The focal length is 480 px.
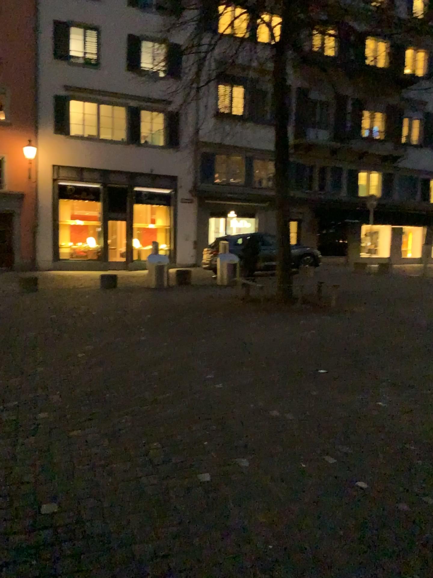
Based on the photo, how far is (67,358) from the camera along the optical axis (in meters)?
4.77

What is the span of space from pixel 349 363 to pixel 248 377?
1192 millimetres

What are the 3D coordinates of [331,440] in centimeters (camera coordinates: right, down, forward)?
(75, 102, 308)

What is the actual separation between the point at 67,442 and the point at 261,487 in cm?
125

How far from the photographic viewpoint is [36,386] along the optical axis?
3.99 m

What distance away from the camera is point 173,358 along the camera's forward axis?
4949mm

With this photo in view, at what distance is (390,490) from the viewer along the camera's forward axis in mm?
2488

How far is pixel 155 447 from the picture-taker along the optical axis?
2.90m

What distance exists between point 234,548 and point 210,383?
2.21m

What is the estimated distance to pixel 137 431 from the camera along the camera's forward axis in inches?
124

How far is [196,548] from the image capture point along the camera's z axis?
2.01 metres

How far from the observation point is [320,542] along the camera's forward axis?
6.72 ft

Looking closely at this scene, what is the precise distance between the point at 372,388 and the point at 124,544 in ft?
9.07

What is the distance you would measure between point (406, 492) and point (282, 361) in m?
2.54

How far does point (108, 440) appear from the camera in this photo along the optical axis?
118 inches

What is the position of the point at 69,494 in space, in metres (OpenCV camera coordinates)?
(-0.72, 1.05, 2.38)

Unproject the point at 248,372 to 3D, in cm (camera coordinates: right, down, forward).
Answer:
(31, 86, 457)
